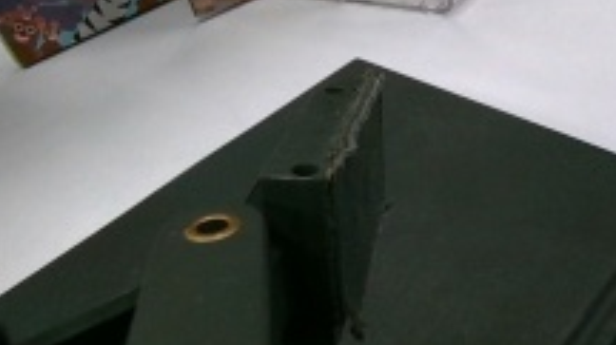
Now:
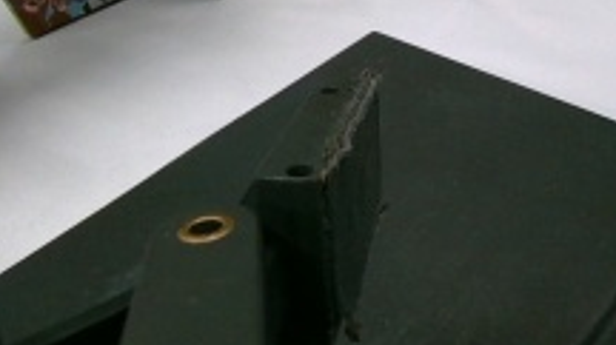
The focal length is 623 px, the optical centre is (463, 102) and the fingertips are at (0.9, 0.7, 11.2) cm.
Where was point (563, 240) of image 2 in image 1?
[535, 260]
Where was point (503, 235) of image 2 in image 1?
[478, 255]
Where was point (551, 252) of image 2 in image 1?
[524, 271]
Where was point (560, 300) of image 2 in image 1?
[531, 318]
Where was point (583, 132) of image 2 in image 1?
[557, 154]
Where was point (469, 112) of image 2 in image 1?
[447, 136]
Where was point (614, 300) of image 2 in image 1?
[583, 316]
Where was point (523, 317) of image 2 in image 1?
[496, 335]
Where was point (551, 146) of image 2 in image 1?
[525, 169]
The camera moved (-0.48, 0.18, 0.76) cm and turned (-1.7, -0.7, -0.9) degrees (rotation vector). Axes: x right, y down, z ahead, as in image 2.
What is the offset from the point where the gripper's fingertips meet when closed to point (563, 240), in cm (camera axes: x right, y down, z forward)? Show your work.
Match in image 1: (535, 260)
Lens distortion: small
With the camera's turn undone = (535, 260) rotated by (1.7, 0.7, 0.9) degrees = (540, 242)
Shift in x = 540 - 563 = -23 px
Pixels from centre = 540 - 463 = 77 px
Depth = (focal length · move right - pixels from centre · move ahead) / shift = (623 · (-0.48) - 77 · 0.76) / (-23) = (-299.04 - 58.52) / (-23) = -357.56 / (-23) = 15.5 cm
Right of the camera = (x - centre x) · depth / focal length = (563 - 463) · 15.5 / 623 = 2.5 cm
Down from the camera = (y - centre y) · depth / focal length = (240 - 102) · 15.5 / 623 = 3.4 cm
From the fingertips = (right, down, depth) - fingertips = (2.5, 3.4, 15.5) - (0.9, 0.7, 11.2) = (1.6, 2.7, 4.3) cm
Is that point where the fingertips would close? no
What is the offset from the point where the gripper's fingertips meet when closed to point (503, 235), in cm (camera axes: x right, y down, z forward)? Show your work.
Match in image 1: (478, 255)
Lens distortion: small
With the camera's turn undone = (478, 255) rotated by (1.7, 0.7, 0.9) degrees = (483, 236)
Shift in x = 483 - 503 = -20 px
Pixels from centre = 483 - 463 = 20 px
Depth = (focal length · move right - pixels from centre · move ahead) / shift = (623 · (-0.48) - 20 · 0.76) / (-20) = (-299.04 - 15.2) / (-20) = -314.24 / (-20) = 15.7 cm
Right of the camera = (x - centre x) · depth / focal length = (503 - 463) · 15.7 / 623 = 1.0 cm
Down from the camera = (y - centre y) · depth / focal length = (235 - 102) · 15.7 / 623 = 3.4 cm
From the fingertips = (right, down, depth) - fingertips = (1.0, 3.4, 15.7) - (0.9, 0.7, 11.2) = (0.1, 2.7, 4.5) cm
Is that point where the fingertips would close? no
